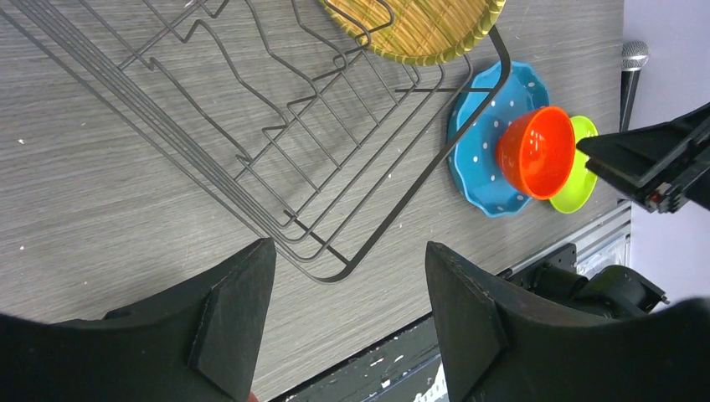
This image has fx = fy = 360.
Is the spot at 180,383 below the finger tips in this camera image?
Yes.

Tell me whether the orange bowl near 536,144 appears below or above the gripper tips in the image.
Above.

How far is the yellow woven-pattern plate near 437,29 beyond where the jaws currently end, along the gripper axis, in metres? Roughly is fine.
About 0.20 metres.

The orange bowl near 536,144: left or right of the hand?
Right.

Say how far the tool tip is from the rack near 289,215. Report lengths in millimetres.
About 205 millimetres.

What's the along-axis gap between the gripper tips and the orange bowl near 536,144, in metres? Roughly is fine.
About 0.27 metres.

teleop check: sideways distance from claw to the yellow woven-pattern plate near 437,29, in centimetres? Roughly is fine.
Right: 7 centimetres.

